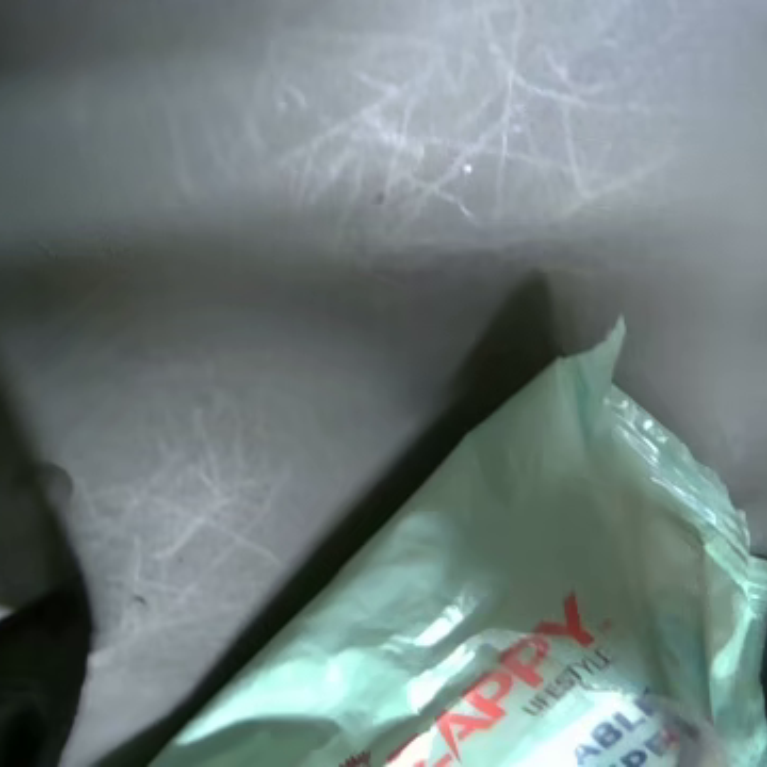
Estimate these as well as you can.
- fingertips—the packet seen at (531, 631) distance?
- 0.019 m
